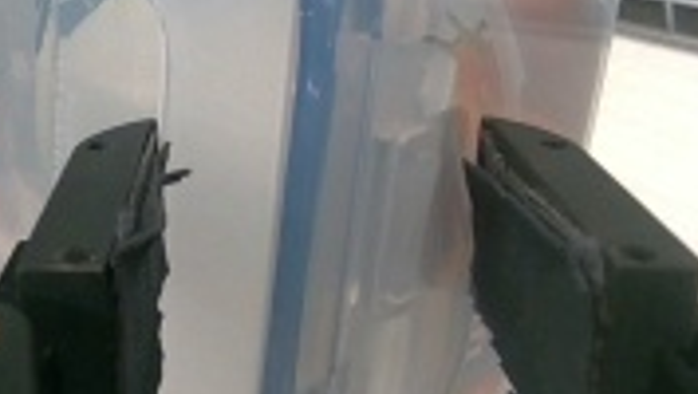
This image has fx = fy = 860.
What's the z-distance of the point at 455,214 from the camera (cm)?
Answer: 10.3 centimeters.
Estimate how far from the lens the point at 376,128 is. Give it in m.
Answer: 0.088 meters.
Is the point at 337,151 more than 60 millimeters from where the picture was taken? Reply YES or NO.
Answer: YES.
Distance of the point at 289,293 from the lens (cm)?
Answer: 9.2 centimeters.
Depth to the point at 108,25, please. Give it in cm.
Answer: 12.6 centimeters.
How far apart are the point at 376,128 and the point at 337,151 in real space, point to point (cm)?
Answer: 0.5 centimeters.
